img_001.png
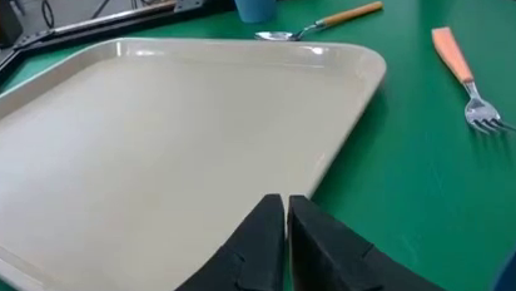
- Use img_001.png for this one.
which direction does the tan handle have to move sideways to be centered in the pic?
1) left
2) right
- 1
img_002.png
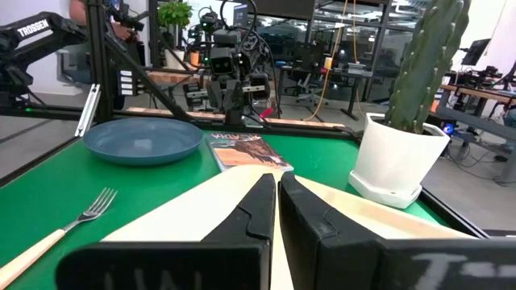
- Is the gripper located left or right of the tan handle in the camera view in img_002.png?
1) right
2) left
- 1
